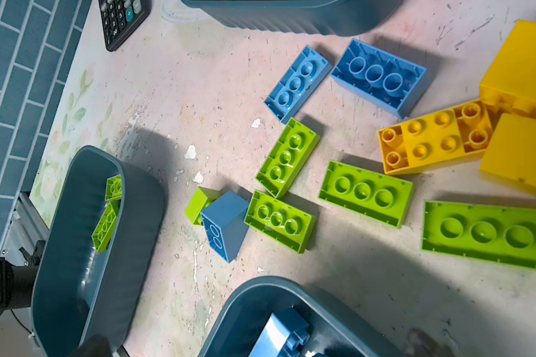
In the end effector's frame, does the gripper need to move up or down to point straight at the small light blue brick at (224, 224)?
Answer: down
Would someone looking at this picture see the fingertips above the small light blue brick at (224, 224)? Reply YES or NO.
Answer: NO
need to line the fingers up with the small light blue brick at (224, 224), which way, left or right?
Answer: left
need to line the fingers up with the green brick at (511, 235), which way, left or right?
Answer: right
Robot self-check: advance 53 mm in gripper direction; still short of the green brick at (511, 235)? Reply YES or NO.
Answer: YES
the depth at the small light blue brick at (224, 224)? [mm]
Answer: 273 mm
